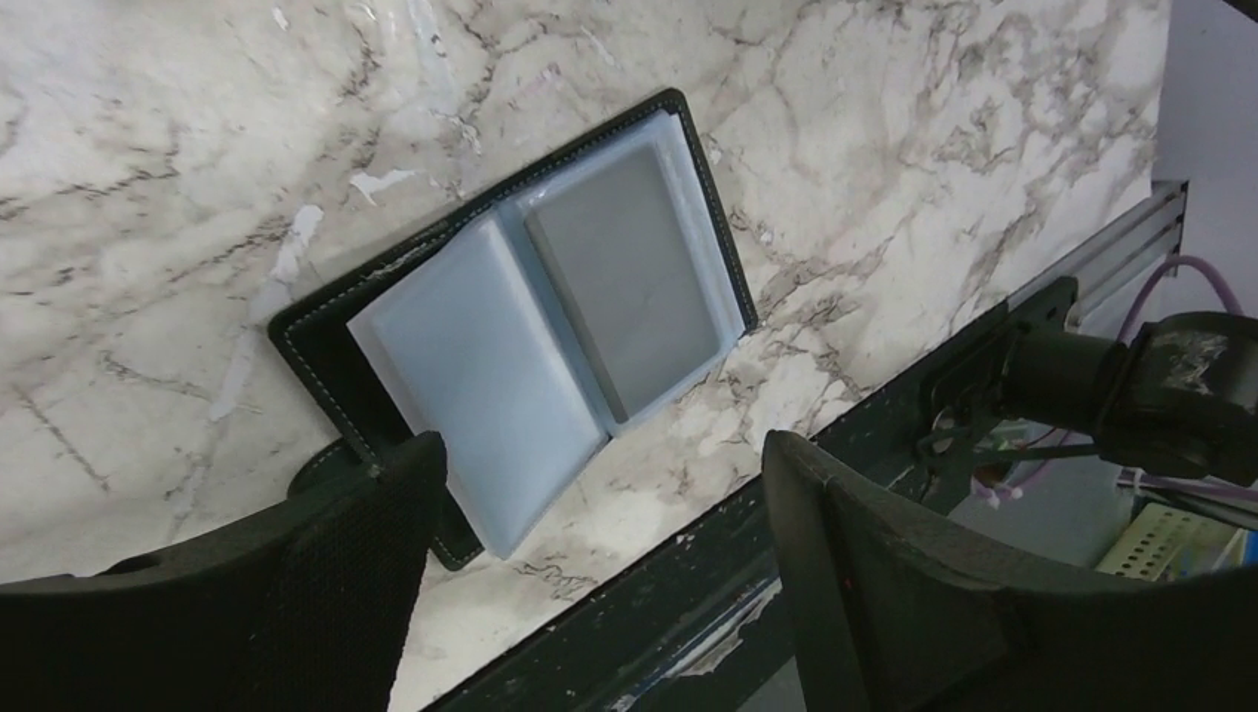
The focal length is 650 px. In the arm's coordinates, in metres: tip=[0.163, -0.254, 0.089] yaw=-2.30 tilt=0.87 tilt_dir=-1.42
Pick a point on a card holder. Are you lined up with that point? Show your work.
Card holder: at (312, 337)
Going straight down, the gripper lands at: (490, 386)
Gap right in the image ≈ -0.045 m
Gap up in the image ≈ 0.019 m
Image right, in the arm's axes = (cos(yaw), sin(yaw)) = (cos(-2.30), sin(-2.30)) = (-0.666, -0.746)
Image up, in the arm's axes = (-sin(yaw), cos(yaw)) = (0.746, -0.666)
Move = gap right · image right + gap up · image up = -0.045 · (-0.666, -0.746) + 0.019 · (0.746, -0.666) = (0.044, 0.021) m
Target = tip + move = (0.163, -0.254) + (0.044, 0.021) = (0.207, -0.233) m
Distance to move = √(0.044² + 0.021²) = 0.049 m
Lined up (within 0.02 m)? 0.049 ≥ 0.02, so no
